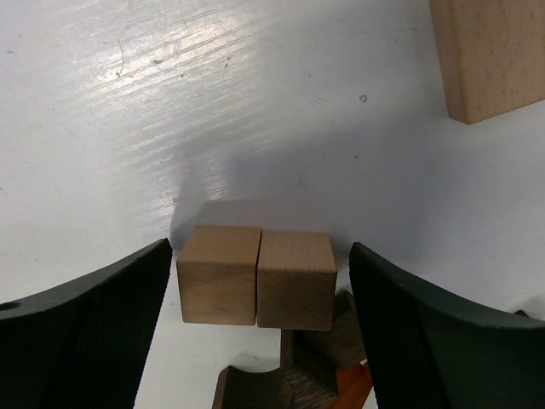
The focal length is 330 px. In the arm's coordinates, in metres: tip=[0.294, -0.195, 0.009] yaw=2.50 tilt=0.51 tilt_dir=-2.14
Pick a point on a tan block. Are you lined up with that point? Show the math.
Tan block: pixel (216, 262)
Where the gripper would land: (258, 246)
Error right in the picture ≈ -0.014 m
Error up in the picture ≈ 0.005 m (as if seen from straight overhead; perspective puts the point's pixel below the landing spot)
Picture right, in the arm's axes = (cos(yaw), sin(yaw)) = (cos(2.50), sin(2.50)) = (-0.801, 0.598)
Picture up, in the arm's axes = (-sin(yaw), cos(yaw)) = (-0.598, -0.801)
Move = error right × picture right + error up × picture up = -0.014 × (-0.801, 0.598) + 0.005 × (-0.598, -0.801) = (0.008, -0.012) m
New position = tip + move = (0.294, -0.195) + (0.008, -0.012) = (0.302, -0.207) m
Distance to move = √(0.008² + (-0.012)²) = 0.014 m
Lined up (within 0.02 m)? 0.014 < 0.02, so yes
